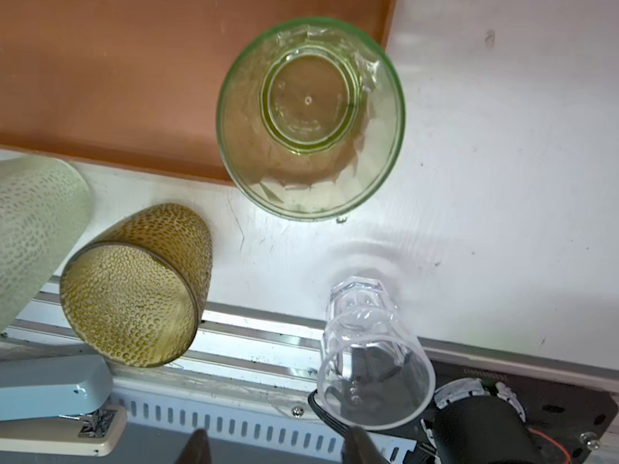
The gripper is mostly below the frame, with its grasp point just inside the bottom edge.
Input: The tray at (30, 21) — how much sideways and how much up or down to line up?
Output: left by 132 mm / up by 90 mm
Input: How much more must the gripper move forward for its fingers to be level with the tray?
Output: 181 mm
